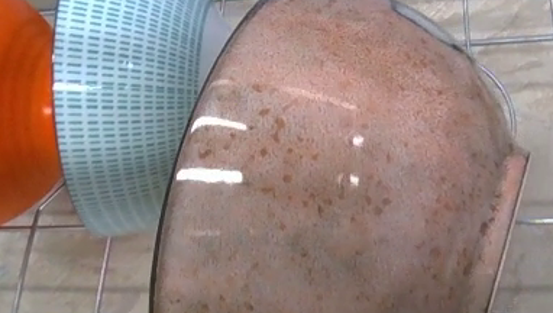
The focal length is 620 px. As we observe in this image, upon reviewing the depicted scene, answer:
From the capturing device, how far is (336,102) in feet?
0.45

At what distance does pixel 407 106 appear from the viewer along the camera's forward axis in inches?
5.43

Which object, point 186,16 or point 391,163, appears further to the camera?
point 186,16

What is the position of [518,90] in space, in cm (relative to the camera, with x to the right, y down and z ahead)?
(12.1, -3.3, 30.2)

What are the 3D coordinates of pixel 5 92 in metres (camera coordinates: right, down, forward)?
(-0.095, -0.022, 0.240)

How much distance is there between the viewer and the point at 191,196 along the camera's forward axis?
0.440ft

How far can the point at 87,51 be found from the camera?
0.21 meters

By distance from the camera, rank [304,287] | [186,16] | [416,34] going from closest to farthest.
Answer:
[304,287] → [416,34] → [186,16]

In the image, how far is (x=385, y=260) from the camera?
5.06 inches

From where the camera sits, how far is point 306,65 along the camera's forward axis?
0.456 feet

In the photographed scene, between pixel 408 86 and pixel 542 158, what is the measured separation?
0.566 ft

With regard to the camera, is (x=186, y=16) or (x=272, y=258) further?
(x=186, y=16)

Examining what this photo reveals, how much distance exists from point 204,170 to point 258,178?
0.01m

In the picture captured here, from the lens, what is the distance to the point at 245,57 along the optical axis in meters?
0.14

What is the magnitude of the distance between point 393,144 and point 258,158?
2.9 cm

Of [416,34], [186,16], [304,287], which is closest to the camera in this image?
[304,287]

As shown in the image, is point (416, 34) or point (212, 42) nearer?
point (416, 34)

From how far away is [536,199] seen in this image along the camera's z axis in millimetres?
275

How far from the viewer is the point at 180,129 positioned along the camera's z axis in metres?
0.23

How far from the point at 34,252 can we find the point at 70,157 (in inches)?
5.88

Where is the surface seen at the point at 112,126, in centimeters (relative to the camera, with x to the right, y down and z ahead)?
(-5.2, -0.9, 21.4)

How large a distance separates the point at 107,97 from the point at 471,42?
7.63 inches

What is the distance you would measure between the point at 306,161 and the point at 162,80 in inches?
3.93
